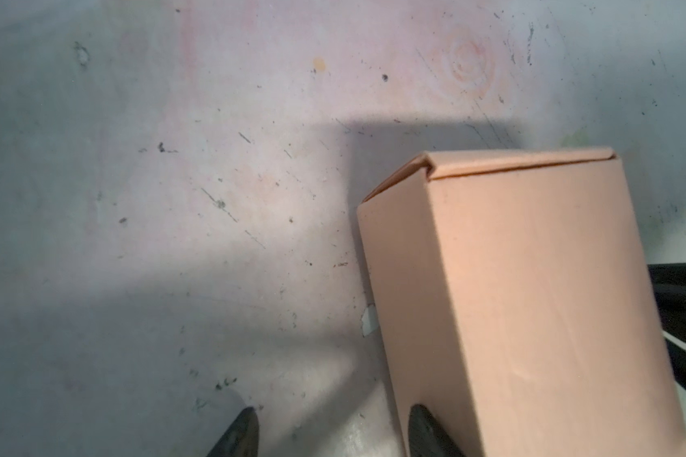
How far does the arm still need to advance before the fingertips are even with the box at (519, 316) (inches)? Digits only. 0.4
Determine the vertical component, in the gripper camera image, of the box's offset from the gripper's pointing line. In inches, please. up by 1.3
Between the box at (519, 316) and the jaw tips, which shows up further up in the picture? the box at (519, 316)
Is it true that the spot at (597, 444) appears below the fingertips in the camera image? yes
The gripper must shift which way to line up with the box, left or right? right
